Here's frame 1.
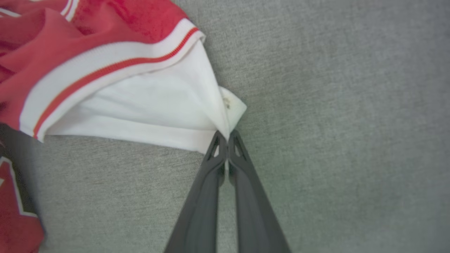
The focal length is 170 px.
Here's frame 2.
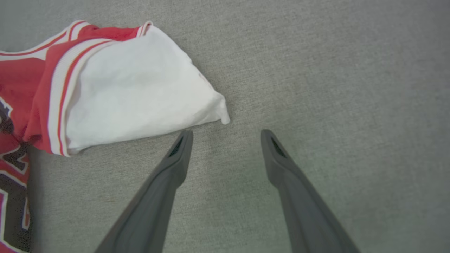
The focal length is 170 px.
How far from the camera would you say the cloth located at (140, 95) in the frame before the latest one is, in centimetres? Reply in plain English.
The cloth located at (140, 95) in the frame before the latest one is at a depth of 11 centimetres.

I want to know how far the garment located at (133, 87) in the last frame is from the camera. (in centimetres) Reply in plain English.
Relative to the camera, the garment located at (133, 87) in the last frame sits at a depth of 13 centimetres.

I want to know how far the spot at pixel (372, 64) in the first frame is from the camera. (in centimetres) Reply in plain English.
The distance from the camera to the spot at pixel (372, 64) in the first frame is 10 centimetres.

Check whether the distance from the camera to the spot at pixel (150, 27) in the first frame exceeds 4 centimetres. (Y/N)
Y.

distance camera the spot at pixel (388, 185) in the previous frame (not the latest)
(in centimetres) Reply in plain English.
Judging by eye, the spot at pixel (388, 185) in the previous frame (not the latest) is 11 centimetres from the camera.

